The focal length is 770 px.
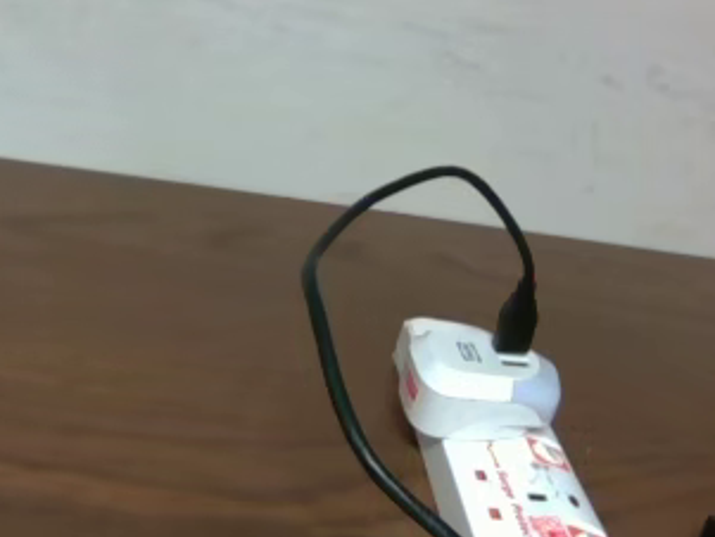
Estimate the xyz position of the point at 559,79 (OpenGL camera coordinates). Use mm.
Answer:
(151, 142, -612)

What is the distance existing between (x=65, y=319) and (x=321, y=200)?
0.877 ft

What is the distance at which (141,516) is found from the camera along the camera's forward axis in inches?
11.81

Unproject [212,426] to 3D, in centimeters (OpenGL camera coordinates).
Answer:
(-6.9, -7.5, -35.9)

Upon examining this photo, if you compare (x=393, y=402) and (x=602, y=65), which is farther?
(x=602, y=65)

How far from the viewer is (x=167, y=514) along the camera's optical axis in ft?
0.999

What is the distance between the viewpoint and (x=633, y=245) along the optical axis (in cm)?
68.7

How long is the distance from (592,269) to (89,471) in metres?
0.436

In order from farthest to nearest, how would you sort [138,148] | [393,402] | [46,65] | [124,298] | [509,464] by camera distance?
[138,148]
[46,65]
[124,298]
[393,402]
[509,464]

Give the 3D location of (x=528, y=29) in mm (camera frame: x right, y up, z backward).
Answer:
(124, 174, -591)

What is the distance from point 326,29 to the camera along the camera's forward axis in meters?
0.570

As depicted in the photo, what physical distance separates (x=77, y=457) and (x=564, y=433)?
0.829 ft

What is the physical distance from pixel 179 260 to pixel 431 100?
9.31 inches

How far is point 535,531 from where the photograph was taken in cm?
31.2

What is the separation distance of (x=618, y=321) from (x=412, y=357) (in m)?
0.248

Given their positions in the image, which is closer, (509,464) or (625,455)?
(509,464)

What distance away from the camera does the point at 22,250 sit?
1.533ft

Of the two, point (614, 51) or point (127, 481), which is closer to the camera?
point (127, 481)

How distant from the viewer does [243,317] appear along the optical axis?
0.450 metres

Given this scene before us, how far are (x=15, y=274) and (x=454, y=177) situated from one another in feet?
1.152

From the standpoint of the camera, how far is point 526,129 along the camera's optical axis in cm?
62.6

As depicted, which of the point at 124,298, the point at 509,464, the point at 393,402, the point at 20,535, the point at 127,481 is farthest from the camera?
the point at 124,298

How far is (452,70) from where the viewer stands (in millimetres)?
597
